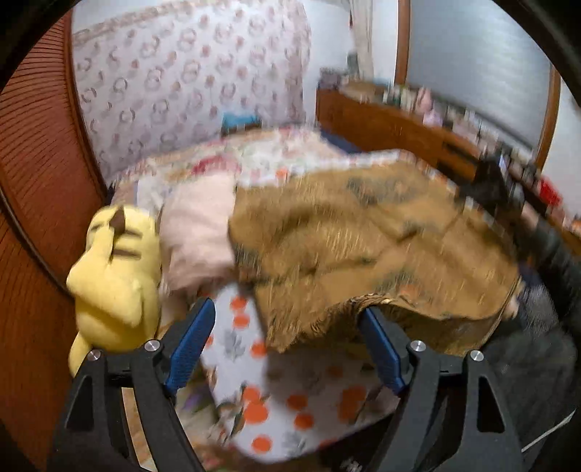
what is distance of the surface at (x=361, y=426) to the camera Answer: ~160 mm
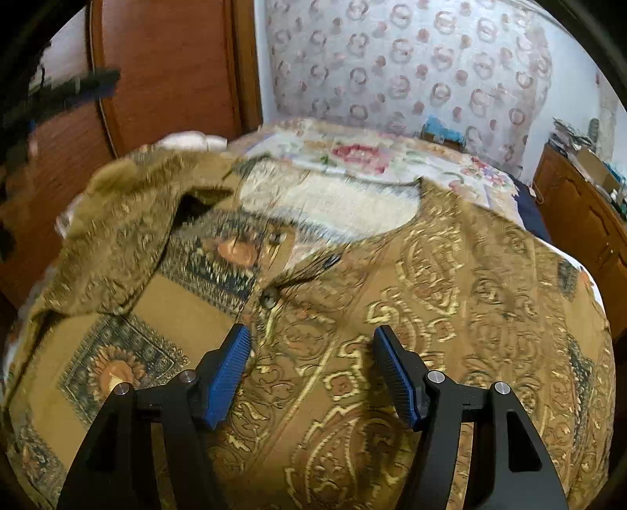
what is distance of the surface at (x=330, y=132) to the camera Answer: ~1097 mm
